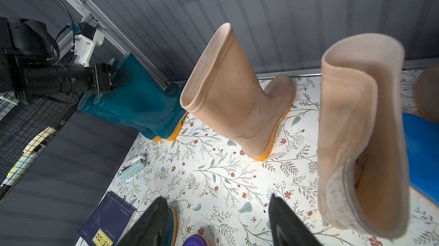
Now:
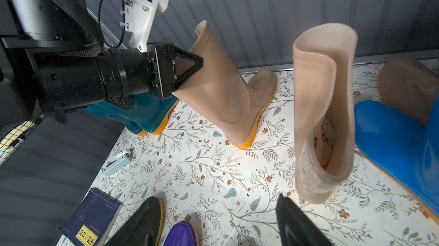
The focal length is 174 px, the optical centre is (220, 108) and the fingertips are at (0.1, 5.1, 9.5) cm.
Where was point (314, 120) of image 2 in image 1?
[347, 146]
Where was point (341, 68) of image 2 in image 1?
[383, 88]
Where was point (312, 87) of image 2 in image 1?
[344, 106]
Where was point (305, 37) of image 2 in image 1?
[336, 49]
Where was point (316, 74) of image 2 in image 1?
[350, 92]
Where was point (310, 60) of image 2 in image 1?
[343, 77]
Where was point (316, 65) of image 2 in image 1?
[351, 82]
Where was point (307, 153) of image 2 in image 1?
[340, 180]
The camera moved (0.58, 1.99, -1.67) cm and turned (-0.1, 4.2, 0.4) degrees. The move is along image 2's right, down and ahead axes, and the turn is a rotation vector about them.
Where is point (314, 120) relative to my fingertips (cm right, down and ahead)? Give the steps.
Same point in image 1: (347, 146)
Lens distortion: small
Corrected for the turn = (347, 146) rotated by (0.1, -4.2, -0.4) degrees = (329, 143)
Parallax in y = 143 - 120 = 23 px
Pixels from centre = 143 - 108 = 35 px
Depth = (focal length * move down - pixels from centre * move ahead) / parallax = (174 * 1.99 - 35 * (-1.67)) / 23 = (346.26 - (-58.45)) / 23 = 404.71 / 23 = 17.6 cm
Right of the camera = (x - centre x) * depth / focal length = (314 - 220) * 17.6 / 174 = 9.5 cm
Down from the camera = (y - centre y) * depth / focal length = (120 - 108) * 17.6 / 174 = 1.2 cm
Offset = (right, down, depth) - fingertips = (9.5, 1.2, 17.6) - (0.1, 5.1, 9.5) = (9.4, -3.9, 8.1) cm
Would closing now pinch that exact spot? no
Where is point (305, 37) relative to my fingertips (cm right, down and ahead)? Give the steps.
Same point in image 1: (336, 49)
Lens distortion: small, but non-square pixels can throw off triangulation
Estimated depth ~ 19.6 cm
Right of the camera ~ 9.6 cm
Down from the camera ~ -7.4 cm
Offset = (right, down, depth) - fingertips = (9.6, -7.4, 19.6) - (0.1, 5.1, 9.5) = (9.5, -12.5, 10.1) cm
Would closing now pinch that exact spot? no
